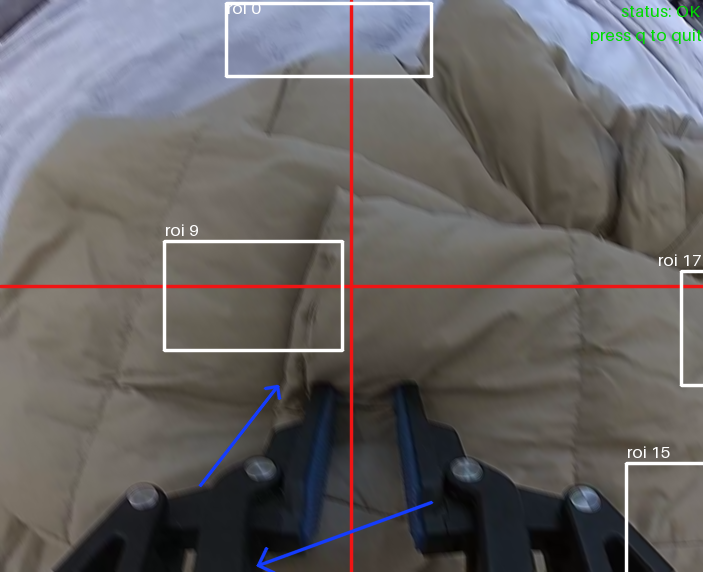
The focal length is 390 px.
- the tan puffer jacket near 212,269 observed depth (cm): 10.9
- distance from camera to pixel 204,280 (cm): 10.8
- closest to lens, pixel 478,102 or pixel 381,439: pixel 381,439
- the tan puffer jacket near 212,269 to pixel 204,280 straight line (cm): 0.4
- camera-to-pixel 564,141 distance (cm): 14.2
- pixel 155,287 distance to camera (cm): 10.7
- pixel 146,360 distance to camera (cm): 10.1
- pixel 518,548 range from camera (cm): 5.1
